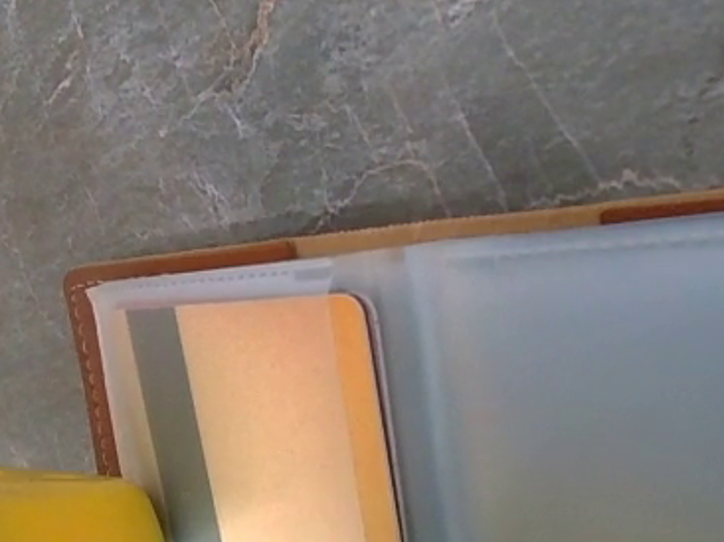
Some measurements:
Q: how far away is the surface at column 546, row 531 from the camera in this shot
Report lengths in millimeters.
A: 79
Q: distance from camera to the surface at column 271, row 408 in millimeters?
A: 103
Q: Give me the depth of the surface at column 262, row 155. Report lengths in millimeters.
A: 110
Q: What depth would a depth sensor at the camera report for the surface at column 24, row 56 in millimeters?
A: 143
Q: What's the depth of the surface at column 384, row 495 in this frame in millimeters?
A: 91
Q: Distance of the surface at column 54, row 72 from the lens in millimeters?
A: 138
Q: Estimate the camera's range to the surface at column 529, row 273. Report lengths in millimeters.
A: 76
